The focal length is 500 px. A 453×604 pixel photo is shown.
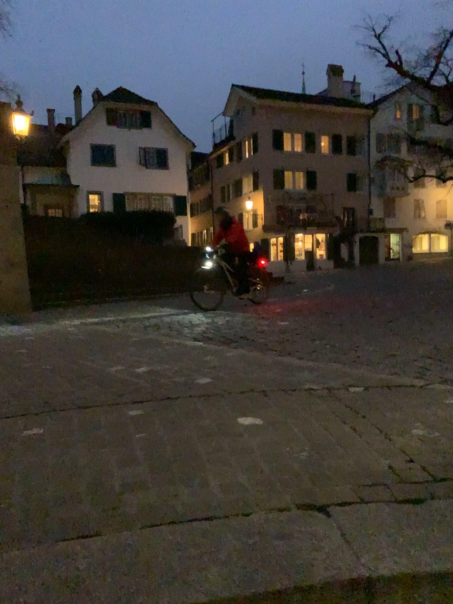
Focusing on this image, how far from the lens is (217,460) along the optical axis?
66.7 inches

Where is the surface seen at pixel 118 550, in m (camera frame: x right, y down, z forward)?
(-0.25, 0.58, 1.15)

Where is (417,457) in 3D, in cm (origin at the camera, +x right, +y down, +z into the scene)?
(64, 54, 166)

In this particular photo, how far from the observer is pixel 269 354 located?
12.9 ft

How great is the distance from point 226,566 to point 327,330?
385cm

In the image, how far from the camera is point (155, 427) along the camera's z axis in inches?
83.7

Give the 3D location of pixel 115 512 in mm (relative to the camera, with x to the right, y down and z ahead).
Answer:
(-291, 573, 1326)

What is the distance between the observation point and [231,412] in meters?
2.34

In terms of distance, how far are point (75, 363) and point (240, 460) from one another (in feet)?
7.89

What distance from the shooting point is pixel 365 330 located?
4.69m

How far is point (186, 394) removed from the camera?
2781 millimetres

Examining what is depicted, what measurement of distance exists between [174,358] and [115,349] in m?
0.74

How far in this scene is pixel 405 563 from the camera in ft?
3.58

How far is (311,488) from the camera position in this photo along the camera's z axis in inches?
57.4

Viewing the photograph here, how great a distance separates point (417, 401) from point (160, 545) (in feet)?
5.36

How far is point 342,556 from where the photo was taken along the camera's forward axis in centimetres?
111

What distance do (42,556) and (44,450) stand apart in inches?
30.7

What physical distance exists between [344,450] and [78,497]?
0.90 metres
